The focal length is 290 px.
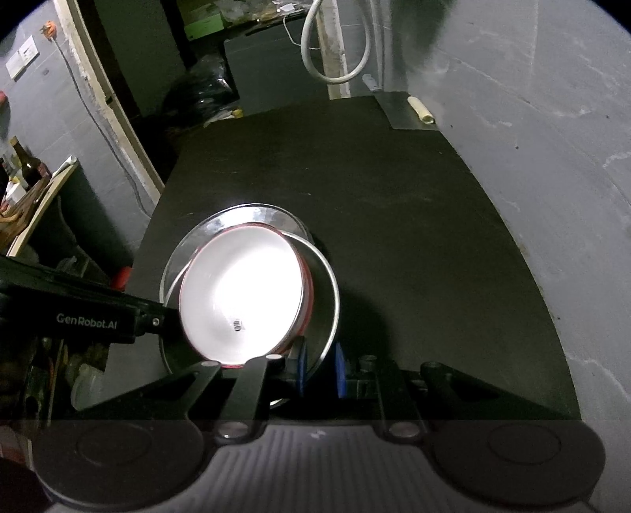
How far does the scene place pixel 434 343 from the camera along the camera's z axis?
231 millimetres

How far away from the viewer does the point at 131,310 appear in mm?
127

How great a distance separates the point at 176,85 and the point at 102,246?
107.2 cm

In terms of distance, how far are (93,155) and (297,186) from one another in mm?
878

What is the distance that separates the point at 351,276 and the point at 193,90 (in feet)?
5.537

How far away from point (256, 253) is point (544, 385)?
263 mm

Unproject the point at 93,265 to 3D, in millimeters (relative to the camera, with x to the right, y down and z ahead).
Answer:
(-985, -1, 1019)

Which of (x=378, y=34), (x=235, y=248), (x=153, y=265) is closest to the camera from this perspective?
(x=235, y=248)

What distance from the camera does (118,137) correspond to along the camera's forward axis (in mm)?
729

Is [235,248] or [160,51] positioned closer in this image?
[235,248]

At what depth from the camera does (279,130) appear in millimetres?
491

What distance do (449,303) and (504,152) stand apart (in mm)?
190

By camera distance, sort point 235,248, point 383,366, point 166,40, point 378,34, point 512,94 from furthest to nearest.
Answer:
1. point 166,40
2. point 378,34
3. point 512,94
4. point 235,248
5. point 383,366

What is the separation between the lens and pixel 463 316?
239 millimetres

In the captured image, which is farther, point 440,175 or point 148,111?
point 148,111

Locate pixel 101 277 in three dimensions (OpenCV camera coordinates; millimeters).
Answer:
(-991, 52, 1087)

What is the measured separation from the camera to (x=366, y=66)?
647 millimetres

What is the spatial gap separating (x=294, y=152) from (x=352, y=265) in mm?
238

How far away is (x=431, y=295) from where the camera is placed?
10.13 inches

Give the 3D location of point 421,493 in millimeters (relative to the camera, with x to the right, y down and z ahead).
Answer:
(17, 36, 33)

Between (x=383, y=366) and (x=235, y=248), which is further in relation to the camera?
(x=235, y=248)

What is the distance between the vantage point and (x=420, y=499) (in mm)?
32

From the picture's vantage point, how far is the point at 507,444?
4.0 cm
